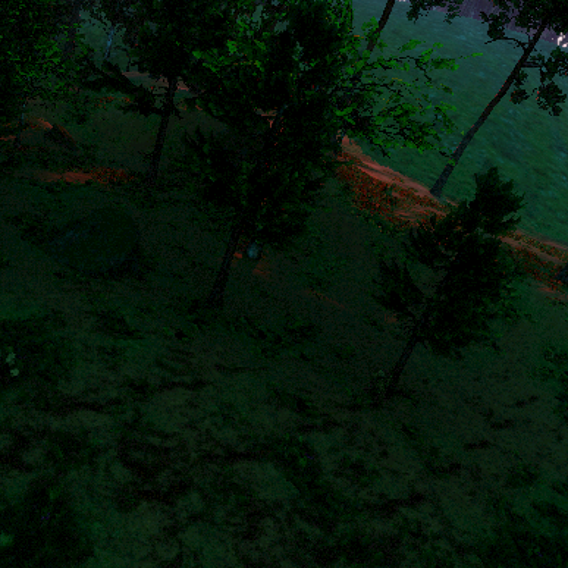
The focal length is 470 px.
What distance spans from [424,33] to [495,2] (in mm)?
54791

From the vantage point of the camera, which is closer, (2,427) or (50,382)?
(2,427)

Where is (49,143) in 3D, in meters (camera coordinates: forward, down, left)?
(23.95, -7.74, 12.91)

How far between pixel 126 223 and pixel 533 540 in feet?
41.7

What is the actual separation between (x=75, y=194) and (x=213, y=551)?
14175mm

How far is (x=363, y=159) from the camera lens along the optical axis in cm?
3874

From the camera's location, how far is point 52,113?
29.4m

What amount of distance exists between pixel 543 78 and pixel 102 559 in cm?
4041

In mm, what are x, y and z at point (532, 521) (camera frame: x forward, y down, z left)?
(10631, 4799, -4959)

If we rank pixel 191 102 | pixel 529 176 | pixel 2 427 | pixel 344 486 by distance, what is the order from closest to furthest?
pixel 2 427
pixel 344 486
pixel 191 102
pixel 529 176

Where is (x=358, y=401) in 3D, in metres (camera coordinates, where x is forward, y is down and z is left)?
(12.20, 2.87, -1.77)

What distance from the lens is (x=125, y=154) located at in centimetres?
2947

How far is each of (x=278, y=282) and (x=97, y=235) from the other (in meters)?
7.28

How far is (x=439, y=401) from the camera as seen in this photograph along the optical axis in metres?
14.3

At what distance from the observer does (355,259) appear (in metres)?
22.1

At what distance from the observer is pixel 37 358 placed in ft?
28.6

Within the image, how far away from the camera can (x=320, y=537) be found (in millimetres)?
7664

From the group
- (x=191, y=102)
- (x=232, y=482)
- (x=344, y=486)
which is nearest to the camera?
(x=232, y=482)

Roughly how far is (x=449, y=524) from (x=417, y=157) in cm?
4073

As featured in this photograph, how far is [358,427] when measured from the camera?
11.2 meters

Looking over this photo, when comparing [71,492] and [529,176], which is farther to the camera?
[529,176]

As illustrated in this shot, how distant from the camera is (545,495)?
11699mm

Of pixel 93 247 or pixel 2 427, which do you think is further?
pixel 93 247
